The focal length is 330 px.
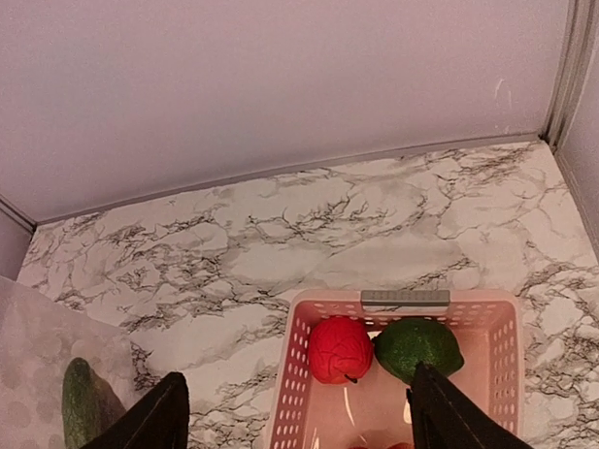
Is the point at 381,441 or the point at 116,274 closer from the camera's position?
the point at 381,441

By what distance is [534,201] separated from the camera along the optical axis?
0.367 metres

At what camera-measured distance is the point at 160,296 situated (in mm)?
456

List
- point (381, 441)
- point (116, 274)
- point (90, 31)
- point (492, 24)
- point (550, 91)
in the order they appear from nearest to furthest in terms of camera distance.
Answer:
point (381, 441) < point (492, 24) < point (90, 31) < point (550, 91) < point (116, 274)

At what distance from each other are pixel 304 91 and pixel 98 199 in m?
0.502

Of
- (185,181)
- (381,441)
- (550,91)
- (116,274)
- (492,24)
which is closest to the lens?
(381,441)

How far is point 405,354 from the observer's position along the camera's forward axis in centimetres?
27.6

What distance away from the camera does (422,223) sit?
402 mm

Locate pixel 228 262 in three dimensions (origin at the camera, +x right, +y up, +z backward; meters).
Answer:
(-0.098, -0.052, -0.455)

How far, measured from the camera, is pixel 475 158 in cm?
42.8

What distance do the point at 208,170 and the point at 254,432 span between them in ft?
1.347

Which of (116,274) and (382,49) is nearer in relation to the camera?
(382,49)

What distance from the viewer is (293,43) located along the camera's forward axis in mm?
357

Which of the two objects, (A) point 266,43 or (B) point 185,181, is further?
(B) point 185,181

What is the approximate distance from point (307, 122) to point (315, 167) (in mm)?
73

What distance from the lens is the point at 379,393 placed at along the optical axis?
1.015ft

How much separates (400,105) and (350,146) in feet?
0.341

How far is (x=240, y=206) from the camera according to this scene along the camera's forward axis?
0.506 meters

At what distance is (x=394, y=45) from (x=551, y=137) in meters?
0.297

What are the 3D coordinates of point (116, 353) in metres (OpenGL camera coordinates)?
(-0.235, -0.168, -0.367)

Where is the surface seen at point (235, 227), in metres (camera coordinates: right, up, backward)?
(-0.094, -0.004, -0.486)

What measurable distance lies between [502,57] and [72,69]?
0.590m

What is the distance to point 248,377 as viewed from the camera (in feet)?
1.180
